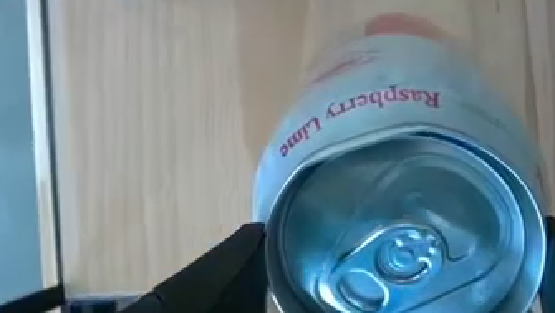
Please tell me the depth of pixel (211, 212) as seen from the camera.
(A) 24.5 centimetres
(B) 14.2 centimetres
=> (A) 24.5 centimetres
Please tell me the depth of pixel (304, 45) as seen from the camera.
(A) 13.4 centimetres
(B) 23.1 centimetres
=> (B) 23.1 centimetres
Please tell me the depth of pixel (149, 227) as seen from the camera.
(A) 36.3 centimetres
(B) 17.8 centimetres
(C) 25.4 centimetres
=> (C) 25.4 centimetres
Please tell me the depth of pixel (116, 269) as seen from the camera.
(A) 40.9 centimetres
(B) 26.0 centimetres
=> (B) 26.0 centimetres
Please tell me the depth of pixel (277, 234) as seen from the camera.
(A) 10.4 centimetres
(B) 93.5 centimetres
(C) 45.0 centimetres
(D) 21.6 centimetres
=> (A) 10.4 centimetres
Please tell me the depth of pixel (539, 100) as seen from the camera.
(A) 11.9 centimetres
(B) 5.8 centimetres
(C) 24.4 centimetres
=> (C) 24.4 centimetres
